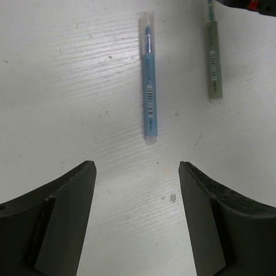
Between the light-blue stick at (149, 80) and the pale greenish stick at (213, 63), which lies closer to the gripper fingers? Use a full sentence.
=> Between the light-blue stick at (149, 80) and the pale greenish stick at (213, 63), the end effector is closest to the light-blue stick.
